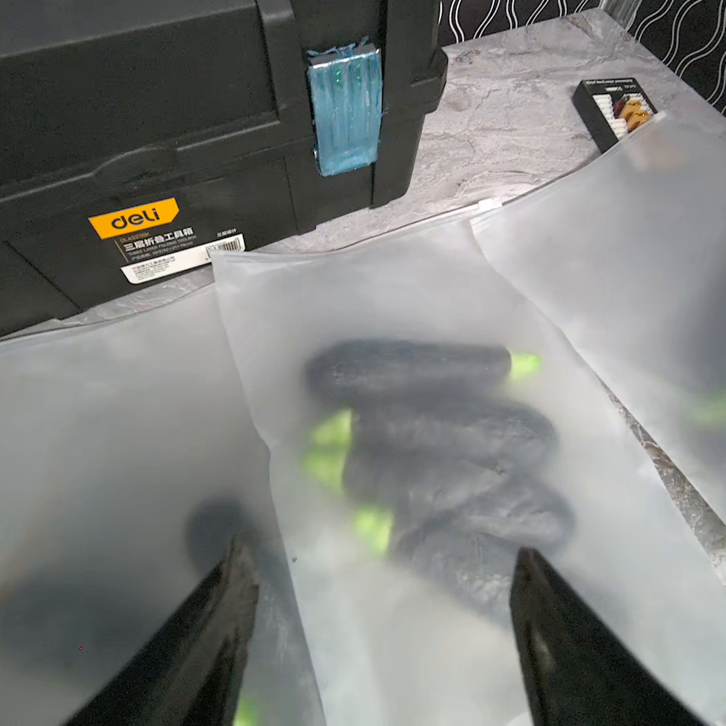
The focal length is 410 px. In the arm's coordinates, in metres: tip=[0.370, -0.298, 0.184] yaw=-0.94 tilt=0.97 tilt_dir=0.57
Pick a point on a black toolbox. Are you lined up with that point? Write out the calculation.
Black toolbox: pixel (63, 126)
Spot straight below the gripper: (361, 577)
Error right in the picture: about -0.152 m
Error up in the picture: about 0.180 m
Picture right, in the arm's axes = (cos(yaw), sin(yaw)) = (cos(-0.94), sin(-0.94)) = (0.590, -0.808)
Picture up, in the arm's axes = (-sin(yaw), cos(yaw)) = (0.808, 0.590)
Move = error right * picture right + error up * picture up = -0.152 * (0.590, -0.808) + 0.180 * (0.808, 0.590) = (0.056, 0.229) m
Target = tip + move = (0.370, -0.298) + (0.056, 0.229) = (0.426, -0.069) m
Distance to move = sqrt(0.056^2 + 0.229^2) = 0.236 m
Lined up (within 0.02 m)? 0.236 >= 0.02, so no
